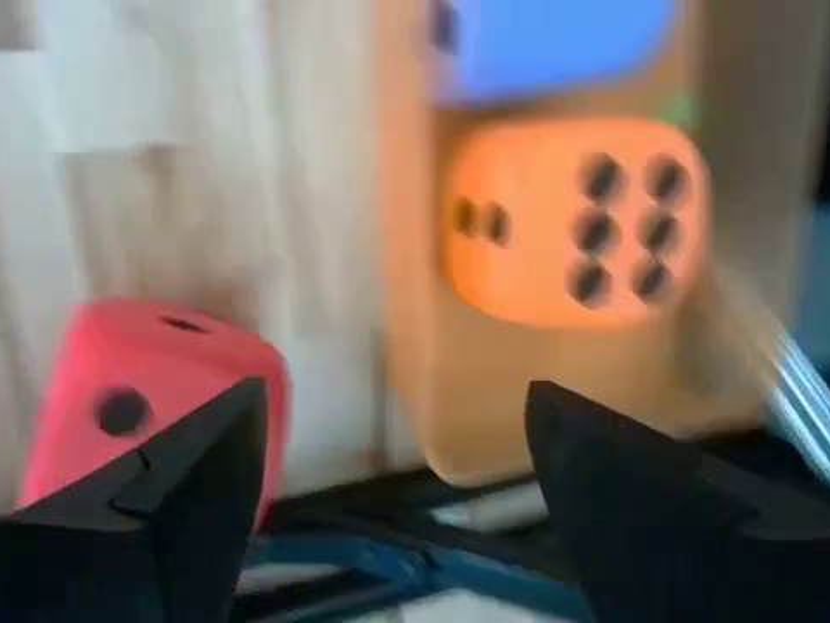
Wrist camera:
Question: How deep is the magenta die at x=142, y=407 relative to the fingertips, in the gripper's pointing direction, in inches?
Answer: 2.5 inches

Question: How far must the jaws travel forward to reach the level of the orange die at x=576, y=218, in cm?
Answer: 10.6 centimeters

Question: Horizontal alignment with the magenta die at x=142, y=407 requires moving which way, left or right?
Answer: left

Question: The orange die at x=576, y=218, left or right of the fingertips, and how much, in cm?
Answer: right by 7.3 centimeters

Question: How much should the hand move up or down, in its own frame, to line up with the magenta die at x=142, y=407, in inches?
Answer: down by 1.3 inches

